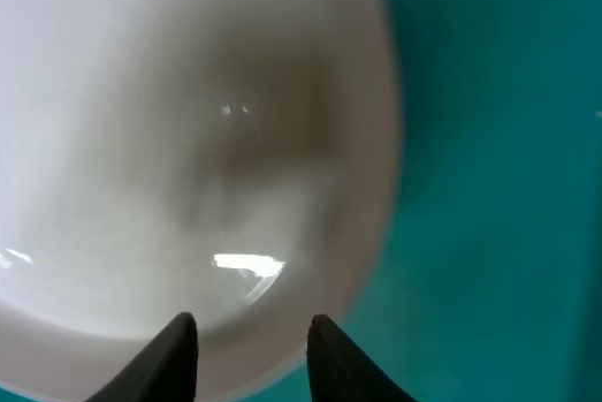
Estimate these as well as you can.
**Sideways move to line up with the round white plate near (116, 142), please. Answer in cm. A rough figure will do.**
From here, 4 cm left.

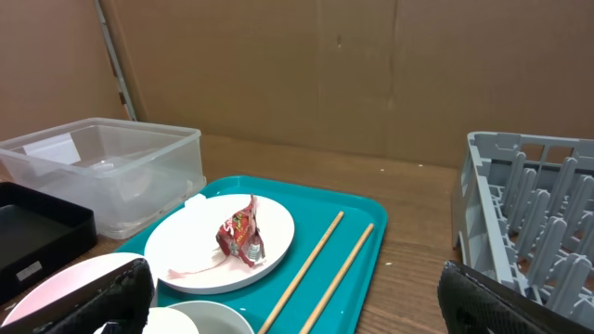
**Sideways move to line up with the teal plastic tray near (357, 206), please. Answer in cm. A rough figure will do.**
From here, 9 cm right.

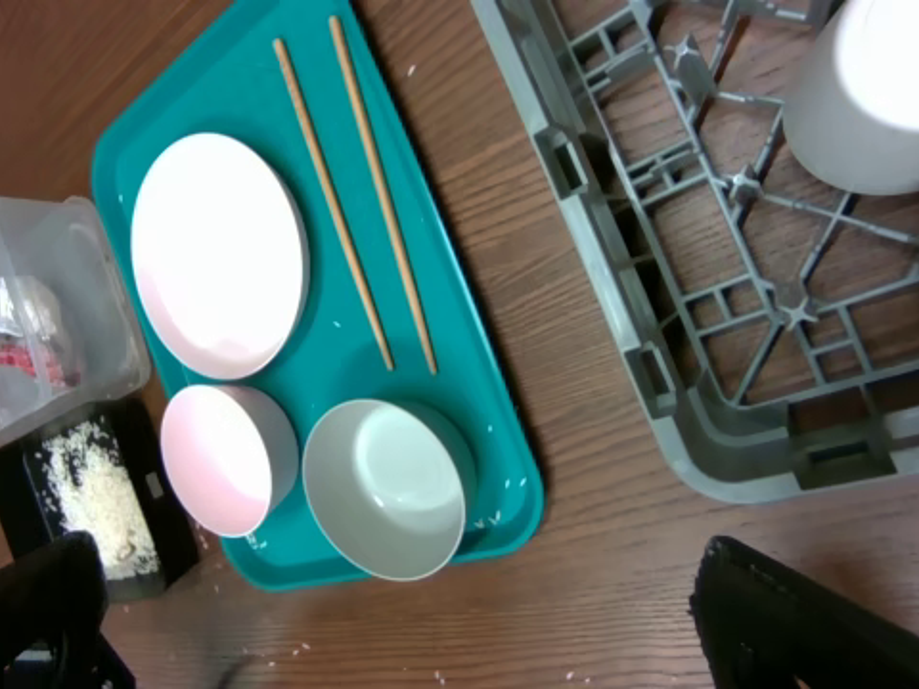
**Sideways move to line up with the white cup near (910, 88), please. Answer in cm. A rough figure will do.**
From here, 14 cm right.

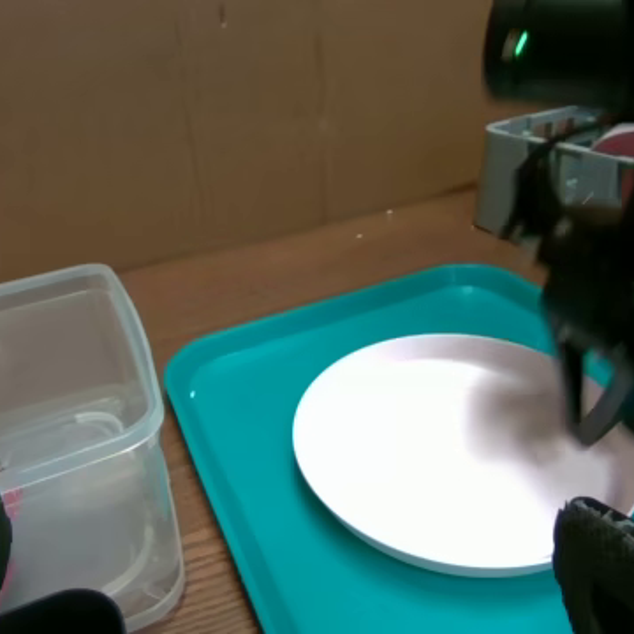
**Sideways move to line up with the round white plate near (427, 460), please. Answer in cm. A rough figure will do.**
From here, 8 cm right.

